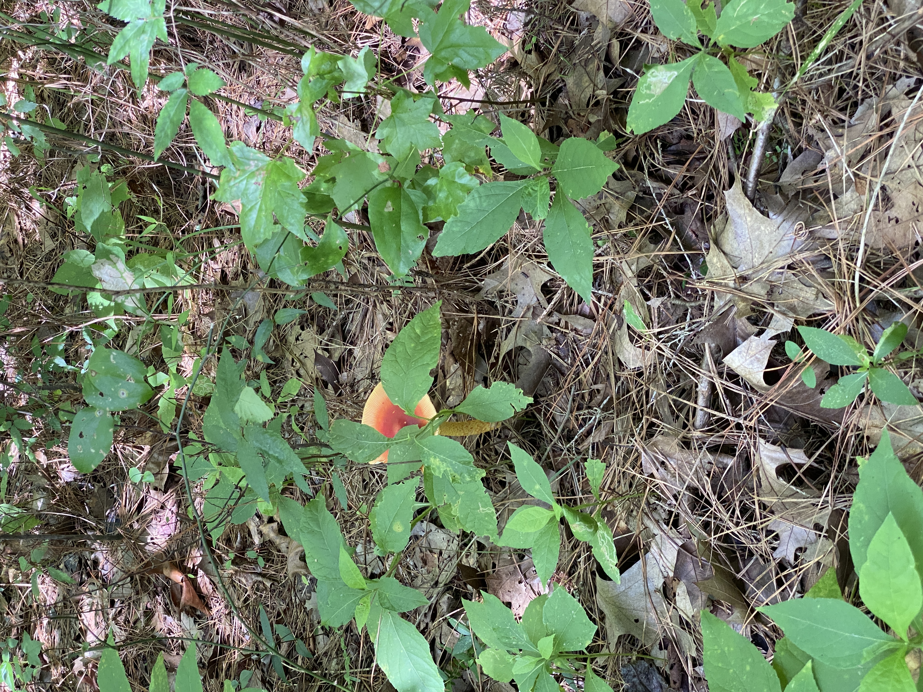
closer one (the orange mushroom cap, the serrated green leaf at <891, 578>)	serrated green leaf
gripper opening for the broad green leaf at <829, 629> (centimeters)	3
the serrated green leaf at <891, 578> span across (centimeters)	3
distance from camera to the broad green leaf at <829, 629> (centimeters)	38
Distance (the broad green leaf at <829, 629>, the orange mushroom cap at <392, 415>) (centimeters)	38
